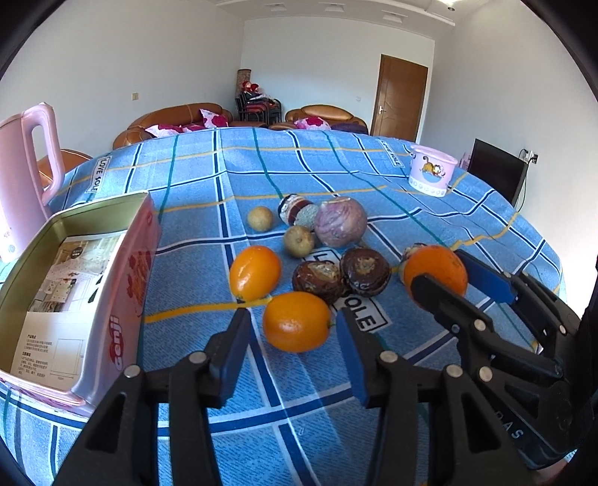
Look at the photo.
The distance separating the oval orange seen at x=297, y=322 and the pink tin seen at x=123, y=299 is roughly 11 cm.
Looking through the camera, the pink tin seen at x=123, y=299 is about 11 cm away.
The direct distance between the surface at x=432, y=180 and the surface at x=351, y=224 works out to 30 cm.
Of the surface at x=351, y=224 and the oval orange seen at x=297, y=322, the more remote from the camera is the surface at x=351, y=224.
